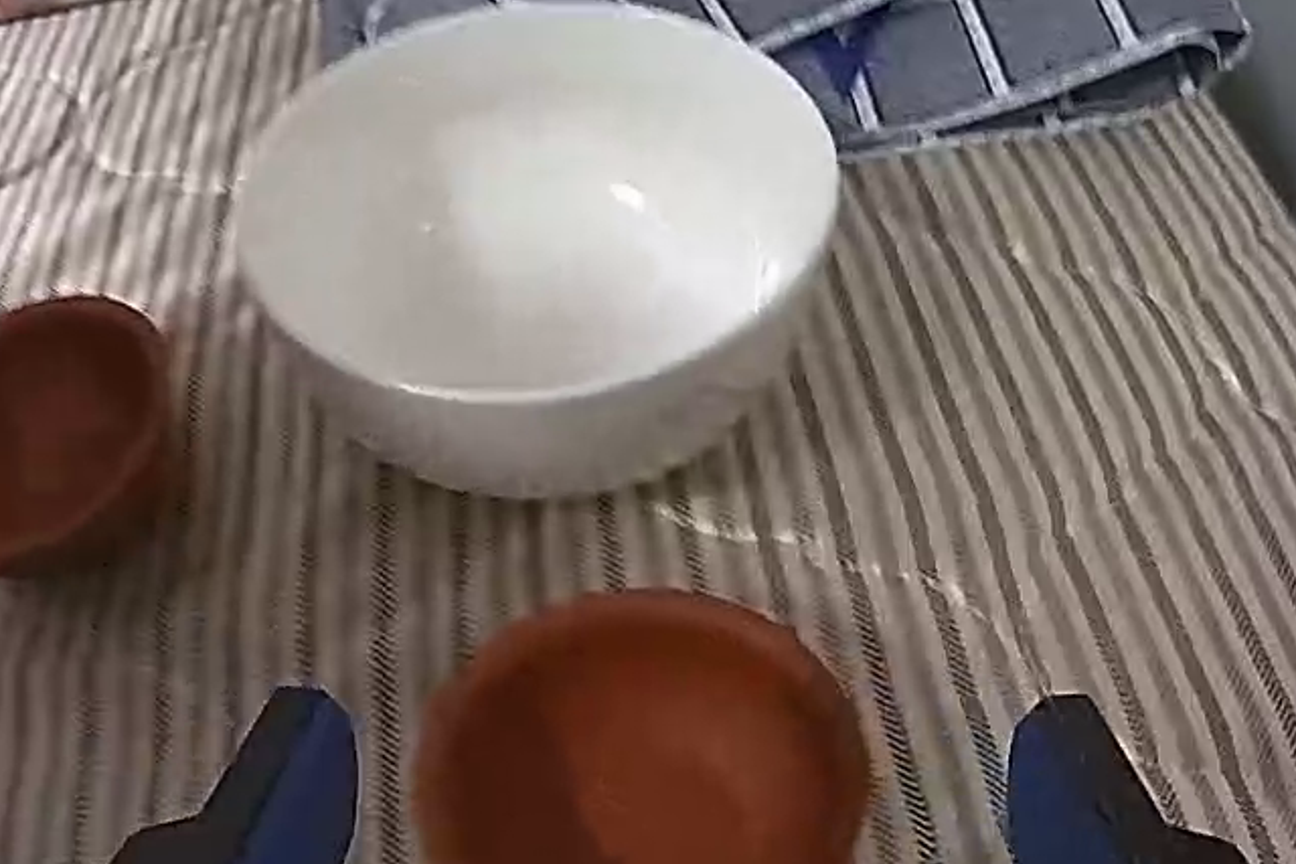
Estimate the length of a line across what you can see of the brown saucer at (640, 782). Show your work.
True span ~ 7.4 cm
Edges: (414, 788), (869, 788)
Apparent span = 869 - 414 = 455 px
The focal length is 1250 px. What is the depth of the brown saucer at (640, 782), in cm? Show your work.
Distance = focal length * true span / apparent span = 1250 * 7.4 / 455 = 20.3 cm
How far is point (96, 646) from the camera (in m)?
0.240
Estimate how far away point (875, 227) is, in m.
0.322
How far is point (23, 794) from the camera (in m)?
0.216
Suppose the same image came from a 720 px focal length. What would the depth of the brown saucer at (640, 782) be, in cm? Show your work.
Distance = focal length * true span / apparent span = 720 * 7.4 / 455 = 11.7 cm
